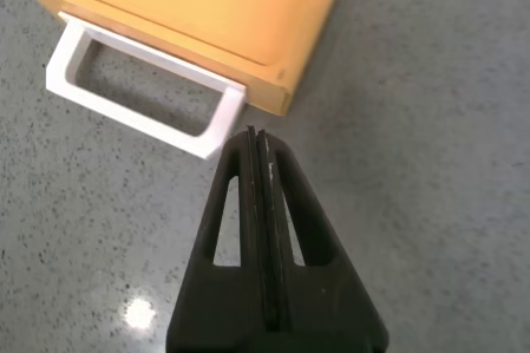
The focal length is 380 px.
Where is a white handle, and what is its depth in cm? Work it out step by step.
Pixel: (82, 32)
Edge pixels: (55, 52), (231, 125)
Span in pixels = √((231 - 55)² + (125 - 52)²) = 191 px
Physical span ≈ 14.6 cm
Distance = focal length · physical span / span in pixels = 380 · 14.6 / 191 = 29.0 cm
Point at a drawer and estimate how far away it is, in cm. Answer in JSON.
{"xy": [221, 6], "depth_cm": 24.6}
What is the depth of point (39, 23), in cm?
33.9
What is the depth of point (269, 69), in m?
0.24
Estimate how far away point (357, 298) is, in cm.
7.1
